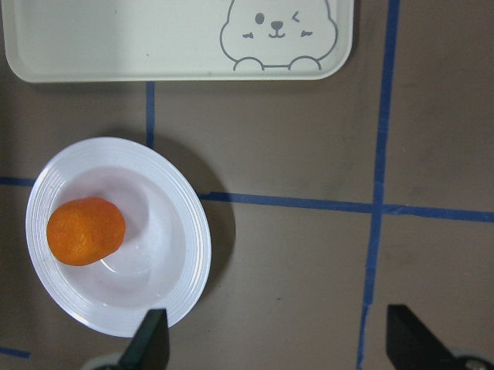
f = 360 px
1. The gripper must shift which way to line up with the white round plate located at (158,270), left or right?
left
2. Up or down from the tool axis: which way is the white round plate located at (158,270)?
down
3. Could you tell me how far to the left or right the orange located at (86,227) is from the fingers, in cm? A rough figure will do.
left by 17
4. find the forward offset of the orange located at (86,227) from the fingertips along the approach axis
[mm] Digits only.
186
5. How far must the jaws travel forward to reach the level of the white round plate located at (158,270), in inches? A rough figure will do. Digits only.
10
